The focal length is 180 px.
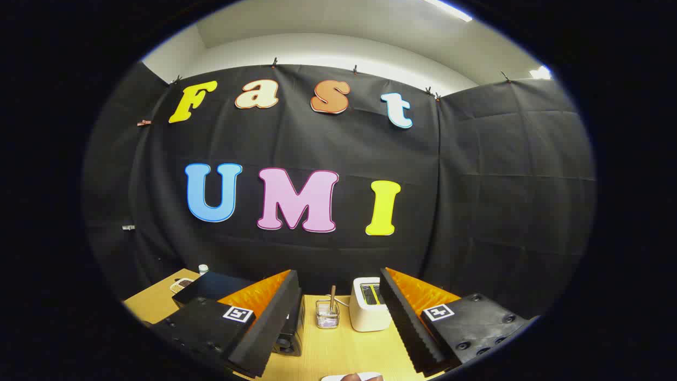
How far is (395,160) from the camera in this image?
35.50 inches

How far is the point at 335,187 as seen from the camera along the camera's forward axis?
821mm

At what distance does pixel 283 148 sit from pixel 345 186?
13.82 inches

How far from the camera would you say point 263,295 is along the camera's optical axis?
0.090 meters

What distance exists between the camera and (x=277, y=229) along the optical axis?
756mm

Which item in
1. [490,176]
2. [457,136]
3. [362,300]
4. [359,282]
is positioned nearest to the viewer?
[362,300]

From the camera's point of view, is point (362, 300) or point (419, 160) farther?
point (419, 160)

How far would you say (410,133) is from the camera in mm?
942

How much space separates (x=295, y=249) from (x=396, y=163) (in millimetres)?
712

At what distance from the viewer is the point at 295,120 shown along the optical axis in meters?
0.790

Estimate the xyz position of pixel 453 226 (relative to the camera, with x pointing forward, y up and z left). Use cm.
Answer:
(84.9, -23.0, -65.8)

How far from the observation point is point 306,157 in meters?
0.799

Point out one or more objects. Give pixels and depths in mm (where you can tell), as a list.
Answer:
- small white-capped bottle [203,269]: 456 mm
- white slot toaster [367,311]: 379 mm
- wooden table [337,352]
- small wire holder [328,314]

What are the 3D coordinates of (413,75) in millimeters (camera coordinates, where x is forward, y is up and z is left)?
(1021, 1043, -580)

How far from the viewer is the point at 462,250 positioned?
762mm

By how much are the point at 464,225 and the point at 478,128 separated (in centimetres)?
66.2

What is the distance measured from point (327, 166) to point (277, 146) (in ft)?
0.848

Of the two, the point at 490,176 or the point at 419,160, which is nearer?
the point at 490,176
